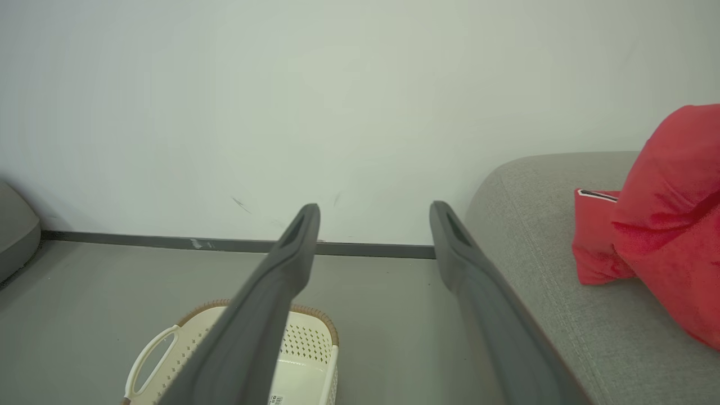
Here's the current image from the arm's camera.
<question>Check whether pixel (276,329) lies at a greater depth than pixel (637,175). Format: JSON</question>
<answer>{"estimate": false}</answer>
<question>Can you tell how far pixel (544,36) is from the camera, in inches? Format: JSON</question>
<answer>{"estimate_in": 15.6}</answer>
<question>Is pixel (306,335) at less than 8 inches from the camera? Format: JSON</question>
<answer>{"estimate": false}</answer>
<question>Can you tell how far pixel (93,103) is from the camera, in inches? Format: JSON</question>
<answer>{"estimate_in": 22.9}</answer>
